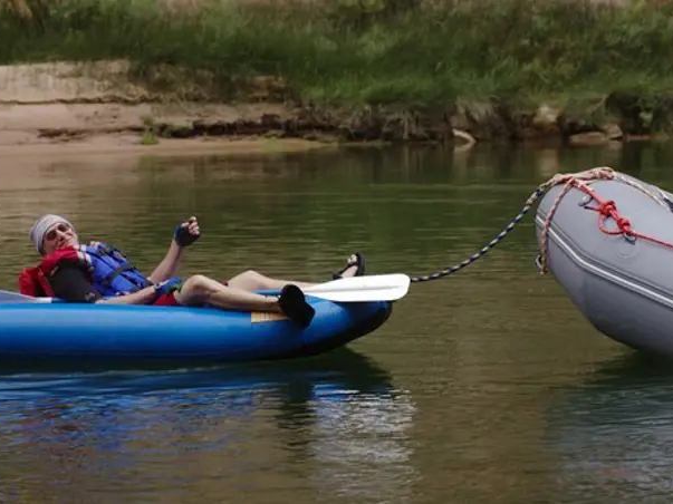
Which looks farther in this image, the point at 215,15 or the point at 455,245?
the point at 215,15

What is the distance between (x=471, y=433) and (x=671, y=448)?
120 cm

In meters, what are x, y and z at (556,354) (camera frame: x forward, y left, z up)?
(20.21, -1.21, -0.56)

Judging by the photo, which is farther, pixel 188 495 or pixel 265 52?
pixel 265 52

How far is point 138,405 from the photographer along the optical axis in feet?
58.1

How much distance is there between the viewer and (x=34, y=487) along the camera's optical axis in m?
14.6

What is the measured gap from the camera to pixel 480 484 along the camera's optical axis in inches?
565

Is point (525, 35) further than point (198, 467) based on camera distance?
Yes

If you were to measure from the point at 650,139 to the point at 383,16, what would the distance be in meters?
6.92

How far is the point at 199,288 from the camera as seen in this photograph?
62.7ft

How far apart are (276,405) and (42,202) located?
2386cm

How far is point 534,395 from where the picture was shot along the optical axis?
58.6 ft

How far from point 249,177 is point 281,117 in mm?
14813

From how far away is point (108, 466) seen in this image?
15.2 meters

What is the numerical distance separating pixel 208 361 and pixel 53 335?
824 mm

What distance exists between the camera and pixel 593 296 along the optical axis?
1921cm

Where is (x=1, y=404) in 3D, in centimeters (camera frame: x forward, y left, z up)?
(1793, 164, -75)

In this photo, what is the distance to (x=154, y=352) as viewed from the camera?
19.1 metres

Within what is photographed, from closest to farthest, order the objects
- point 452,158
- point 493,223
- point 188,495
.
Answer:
point 188,495 < point 493,223 < point 452,158

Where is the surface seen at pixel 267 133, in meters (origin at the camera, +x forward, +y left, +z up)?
(63.09, 1.19, 2.05)

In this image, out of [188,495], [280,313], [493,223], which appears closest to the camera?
[188,495]

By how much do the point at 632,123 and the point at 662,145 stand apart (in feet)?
16.6

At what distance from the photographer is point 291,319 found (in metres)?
18.8
